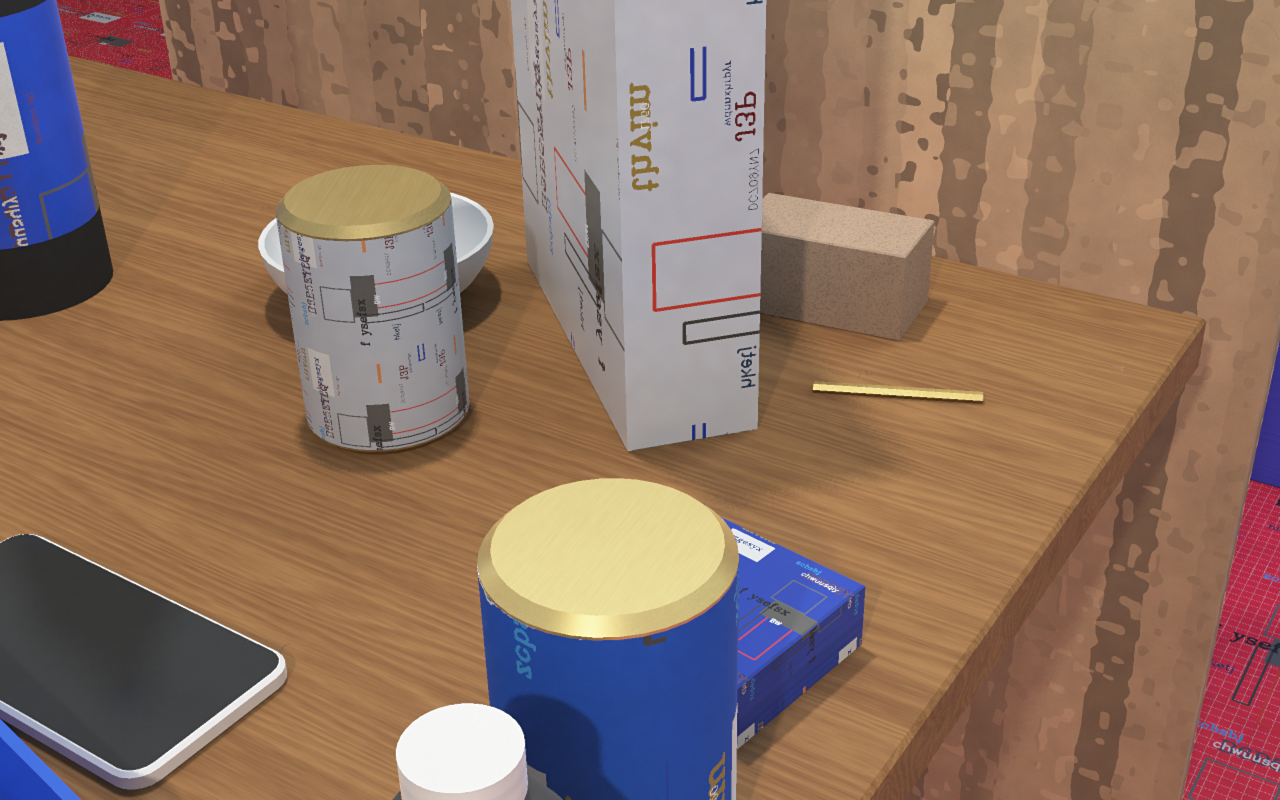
real distance the phone at 117,666 to the spot at 213,708: 0.046 meters
depth reading for the spot at 213,708: 0.534 meters
distant one of the phone at 117,666, the can at 375,307: The can
the spot at 214,539 z-depth: 0.634 meters
the spot at 693,657 z distance from camera: 0.423 meters
Distance (the can at 375,307, the spot at 693,657): 0.278 meters
the spot at 536,575 to the spot at 120,207 dist: 0.604 meters
range to the spot at 812,389: 0.724 meters
